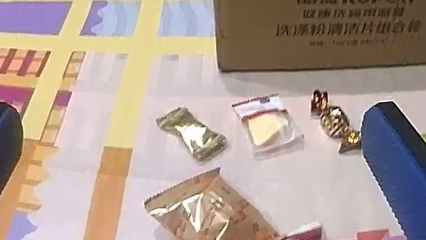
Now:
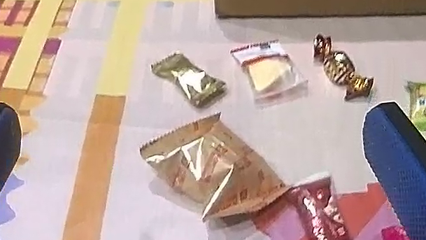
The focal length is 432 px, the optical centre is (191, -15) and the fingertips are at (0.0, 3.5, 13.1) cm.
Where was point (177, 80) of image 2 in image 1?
[180, 134]
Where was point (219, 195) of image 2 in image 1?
out of view
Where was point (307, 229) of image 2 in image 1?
out of view
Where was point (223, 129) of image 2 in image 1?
[222, 184]
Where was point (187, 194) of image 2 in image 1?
out of view
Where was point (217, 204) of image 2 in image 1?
out of view
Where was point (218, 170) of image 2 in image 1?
[216, 223]
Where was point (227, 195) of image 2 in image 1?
out of view
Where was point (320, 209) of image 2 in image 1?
out of view
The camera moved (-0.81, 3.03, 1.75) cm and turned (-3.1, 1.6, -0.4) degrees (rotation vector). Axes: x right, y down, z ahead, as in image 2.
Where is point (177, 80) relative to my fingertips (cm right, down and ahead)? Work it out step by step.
Match in image 1: (180, 134)
Lens distortion: too large to triangulate
Depth by eye ≈ 32.5 cm
Right of the camera = (x - centre x) · depth / focal length = (177 - 191) · 32.5 / 432 = -1.1 cm
Down from the camera = (y - centre y) · depth / focal length = (80 - (-15)) · 32.5 / 432 = 7.1 cm
Offset = (right, down, depth) - fingertips = (-1.1, 7.1, 32.5) - (0.0, 3.5, 13.1) = (-1.1, 3.6, 19.4) cm
Between the fingers? no
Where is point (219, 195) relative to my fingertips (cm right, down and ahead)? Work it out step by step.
Match in image 1: out of view, so can't triangulate
Depth by eye ≈ 22.4 cm
Right of the camera ≈ 1.6 cm
Down from the camera ≈ 11.9 cm
Offset = (right, down, depth) - fingertips = (1.6, 11.9, 22.4) - (0.0, 3.5, 13.1) = (1.6, 8.4, 9.3) cm
Between the fingers? no
